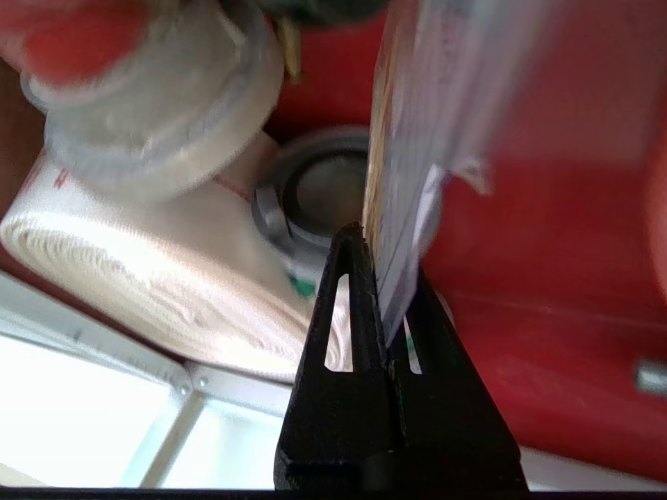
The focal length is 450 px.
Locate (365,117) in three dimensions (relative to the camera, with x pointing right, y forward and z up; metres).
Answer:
(0.019, 0.282, 0.083)

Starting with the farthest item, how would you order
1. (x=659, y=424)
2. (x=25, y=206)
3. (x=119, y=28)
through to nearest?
(x=659, y=424) → (x=25, y=206) → (x=119, y=28)

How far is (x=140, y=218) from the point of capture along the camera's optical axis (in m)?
0.232

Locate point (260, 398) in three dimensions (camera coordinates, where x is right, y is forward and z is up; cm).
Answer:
(-7.1, 43.2, -14.2)

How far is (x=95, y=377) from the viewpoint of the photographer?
1.912 ft

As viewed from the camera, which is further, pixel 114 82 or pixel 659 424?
pixel 659 424

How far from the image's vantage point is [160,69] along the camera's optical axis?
0.494ft

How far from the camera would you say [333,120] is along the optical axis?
291mm

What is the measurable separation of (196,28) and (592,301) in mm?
404

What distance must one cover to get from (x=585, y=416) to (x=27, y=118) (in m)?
0.501

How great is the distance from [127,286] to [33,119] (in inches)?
5.10

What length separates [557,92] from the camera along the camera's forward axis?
23.5 cm

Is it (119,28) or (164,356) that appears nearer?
(119,28)

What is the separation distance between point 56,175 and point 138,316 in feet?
0.535

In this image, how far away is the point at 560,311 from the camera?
44.3 centimetres

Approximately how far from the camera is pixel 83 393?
57.7 cm

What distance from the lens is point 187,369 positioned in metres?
0.466

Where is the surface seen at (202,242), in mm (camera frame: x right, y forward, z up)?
(-71, 245, 4)

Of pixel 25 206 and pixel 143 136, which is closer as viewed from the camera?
pixel 143 136

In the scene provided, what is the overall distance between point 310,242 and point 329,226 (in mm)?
17

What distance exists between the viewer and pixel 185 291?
29.8cm

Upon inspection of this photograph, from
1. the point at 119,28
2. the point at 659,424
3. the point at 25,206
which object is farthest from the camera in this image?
the point at 659,424

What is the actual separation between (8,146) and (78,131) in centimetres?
17.2
